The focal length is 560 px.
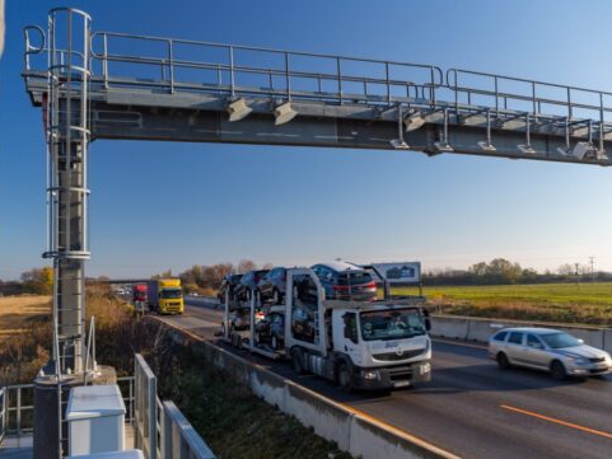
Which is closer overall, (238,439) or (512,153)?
(238,439)

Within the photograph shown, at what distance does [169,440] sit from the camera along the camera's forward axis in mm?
7006

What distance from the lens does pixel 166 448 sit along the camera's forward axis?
710cm

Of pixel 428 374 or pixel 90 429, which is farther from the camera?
pixel 428 374

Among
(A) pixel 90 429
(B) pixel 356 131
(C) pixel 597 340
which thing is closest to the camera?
(A) pixel 90 429

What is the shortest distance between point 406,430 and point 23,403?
42.9ft

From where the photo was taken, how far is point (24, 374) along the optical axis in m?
19.9

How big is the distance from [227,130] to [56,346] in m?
8.30

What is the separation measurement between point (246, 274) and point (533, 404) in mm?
14046

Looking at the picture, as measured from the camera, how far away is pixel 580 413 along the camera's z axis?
12925 millimetres

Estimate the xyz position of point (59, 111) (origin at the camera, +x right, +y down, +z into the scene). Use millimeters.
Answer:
(-5444, -2610, 12343)

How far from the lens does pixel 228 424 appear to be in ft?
50.3

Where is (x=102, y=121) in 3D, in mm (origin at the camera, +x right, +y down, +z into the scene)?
(-5421, -2880, 14914)

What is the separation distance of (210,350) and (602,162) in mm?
16923

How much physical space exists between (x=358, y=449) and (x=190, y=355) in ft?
48.7

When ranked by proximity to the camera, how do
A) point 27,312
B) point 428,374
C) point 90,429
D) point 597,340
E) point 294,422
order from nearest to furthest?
point 90,429, point 294,422, point 428,374, point 597,340, point 27,312

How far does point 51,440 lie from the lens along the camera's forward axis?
387 inches

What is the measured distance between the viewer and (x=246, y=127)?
16.9m

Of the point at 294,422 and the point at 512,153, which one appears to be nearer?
the point at 294,422

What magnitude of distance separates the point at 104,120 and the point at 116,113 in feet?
1.23

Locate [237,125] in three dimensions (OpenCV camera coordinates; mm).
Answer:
(-2054, -3118, 16776)

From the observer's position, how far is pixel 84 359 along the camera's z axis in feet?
37.5

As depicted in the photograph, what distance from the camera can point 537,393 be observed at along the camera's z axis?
1517cm
